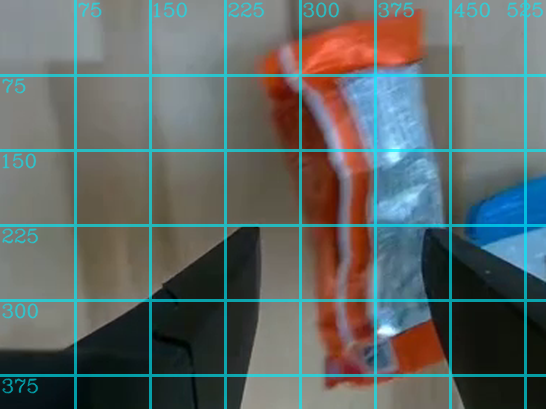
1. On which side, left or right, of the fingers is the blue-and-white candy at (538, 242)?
right
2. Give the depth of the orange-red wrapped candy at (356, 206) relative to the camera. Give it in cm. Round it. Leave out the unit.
10
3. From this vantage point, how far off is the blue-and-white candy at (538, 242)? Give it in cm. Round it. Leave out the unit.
12
